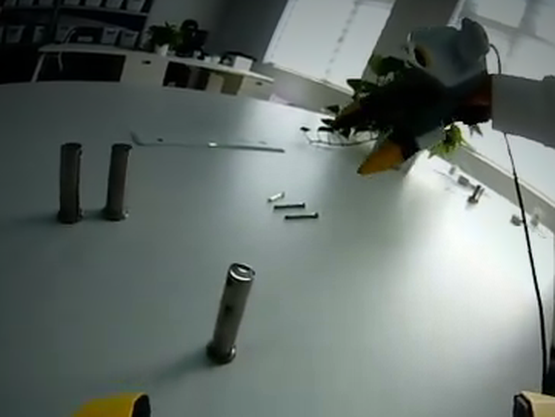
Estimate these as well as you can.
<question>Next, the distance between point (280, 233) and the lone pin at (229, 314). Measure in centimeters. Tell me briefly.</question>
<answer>Somewhere around 18.3 centimeters.</answer>
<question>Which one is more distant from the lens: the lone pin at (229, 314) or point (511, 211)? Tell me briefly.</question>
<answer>Point (511, 211), I'd say.</answer>
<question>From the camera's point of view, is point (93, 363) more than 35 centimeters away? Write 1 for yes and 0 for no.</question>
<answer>0</answer>
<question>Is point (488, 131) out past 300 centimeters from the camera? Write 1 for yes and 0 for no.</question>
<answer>0</answer>
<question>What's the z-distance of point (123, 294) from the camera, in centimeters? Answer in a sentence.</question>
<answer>The depth is 19.8 centimeters.</answer>
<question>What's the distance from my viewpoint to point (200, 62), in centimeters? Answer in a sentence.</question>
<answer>Its depth is about 308.3 centimeters.</answer>
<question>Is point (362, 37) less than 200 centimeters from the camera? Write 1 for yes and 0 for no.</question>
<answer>0</answer>
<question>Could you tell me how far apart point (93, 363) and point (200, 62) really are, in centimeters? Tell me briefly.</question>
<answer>Close to 342.4 centimeters.</answer>
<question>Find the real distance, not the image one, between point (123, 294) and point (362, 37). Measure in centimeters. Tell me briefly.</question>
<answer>Roughly 356.9 centimeters.</answer>
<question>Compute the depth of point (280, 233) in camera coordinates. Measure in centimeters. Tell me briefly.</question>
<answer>Depth: 34.1 centimeters.</answer>
